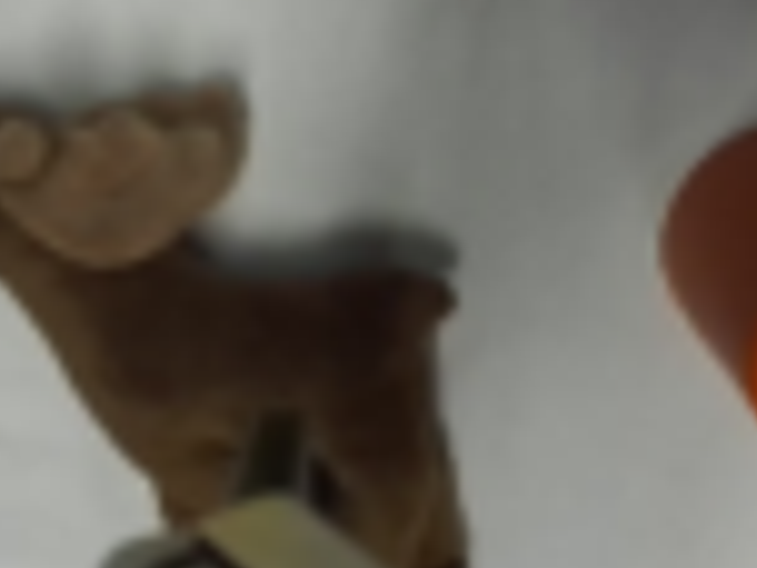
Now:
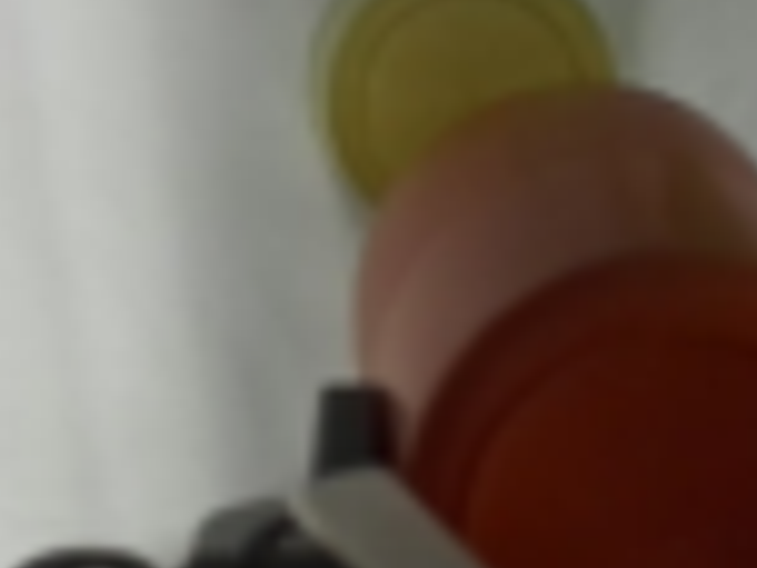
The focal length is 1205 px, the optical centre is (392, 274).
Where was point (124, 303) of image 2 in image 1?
out of view
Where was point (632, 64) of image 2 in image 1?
out of view
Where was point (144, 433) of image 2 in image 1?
out of view
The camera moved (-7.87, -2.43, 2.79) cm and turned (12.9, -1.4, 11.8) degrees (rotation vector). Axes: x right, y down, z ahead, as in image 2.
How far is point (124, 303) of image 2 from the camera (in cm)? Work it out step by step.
In image 1: out of view, so can't triangulate
Estimated depth ≈ 32.6 cm
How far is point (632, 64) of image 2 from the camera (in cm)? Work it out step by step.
In image 1: out of view, so can't triangulate
Estimated depth ≈ 31.2 cm
